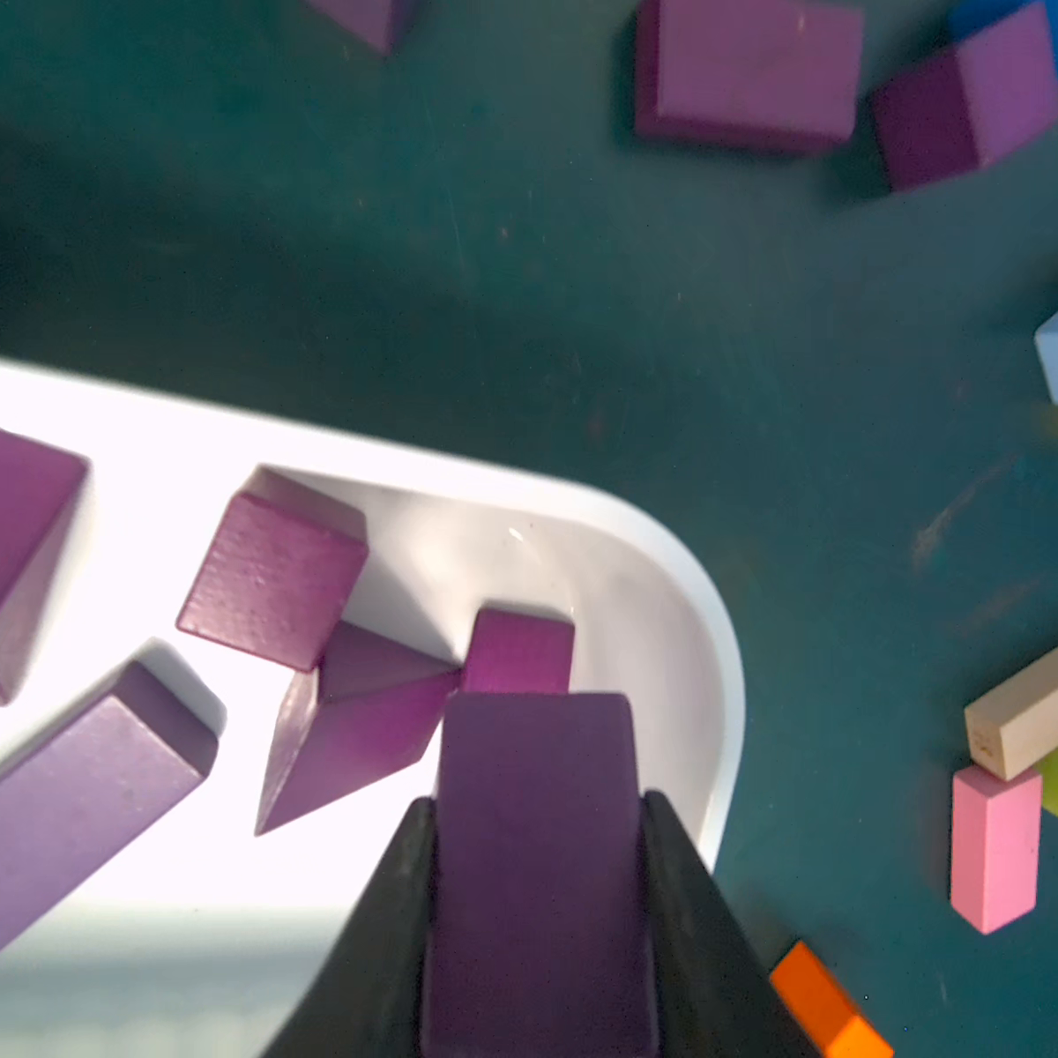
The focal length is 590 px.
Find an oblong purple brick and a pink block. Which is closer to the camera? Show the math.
Oblong purple brick: at (537, 967), depth ≈ 7.4 cm
Pink block: at (995, 809), depth ≈ 22.8 cm
Compare the depths: 7.4 < 22.8
Answer: oblong purple brick
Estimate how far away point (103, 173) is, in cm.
12.5
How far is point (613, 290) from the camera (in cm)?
16.3
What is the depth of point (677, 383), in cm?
17.3
